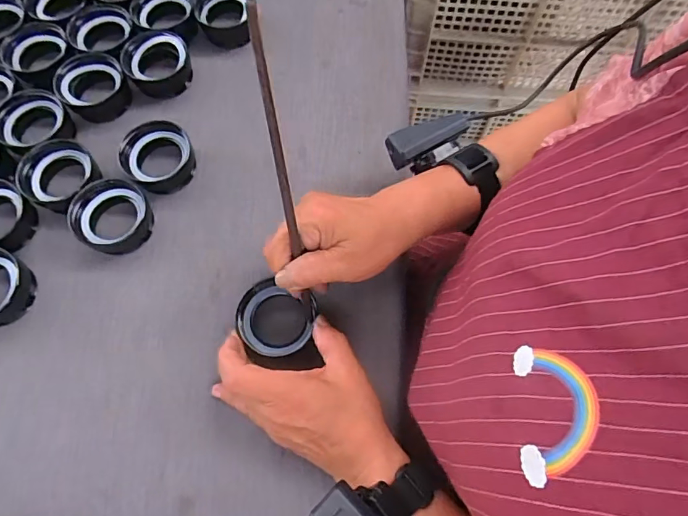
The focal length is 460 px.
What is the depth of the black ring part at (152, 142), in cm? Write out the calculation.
Endpoints: (118, 158), (196, 158)
Physical span ≈ 7.7 cm
Span in pixels = 196 - 118 = 78 px
Depth = focal length · physical span / span in pixels = 460 · 7.7 / 78 = 45.4 cm
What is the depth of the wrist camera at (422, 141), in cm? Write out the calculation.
Endpoints: (388, 153), (470, 122)
Physical span ≈ 7.8 cm
Span in pixels = √((470 - 388)² + (153 - 122)²) = 88 px
Depth = focal length · physical span / span in pixels = 460 · 7.8 / 88 = 40.8 cm
